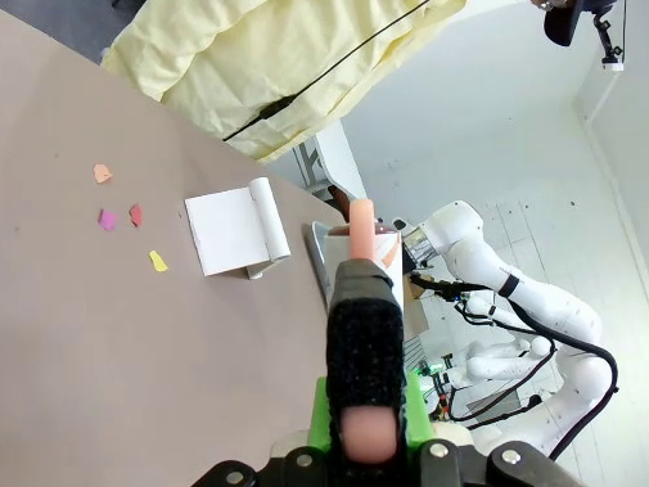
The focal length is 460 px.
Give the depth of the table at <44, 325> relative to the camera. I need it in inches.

12.0 inches

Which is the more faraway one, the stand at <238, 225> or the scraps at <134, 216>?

the stand

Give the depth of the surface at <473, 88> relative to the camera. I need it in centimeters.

341.2 centimeters

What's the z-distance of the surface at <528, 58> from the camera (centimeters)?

309.6 centimeters

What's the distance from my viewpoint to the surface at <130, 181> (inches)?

18.8 inches

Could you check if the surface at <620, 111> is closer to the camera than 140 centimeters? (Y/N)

N

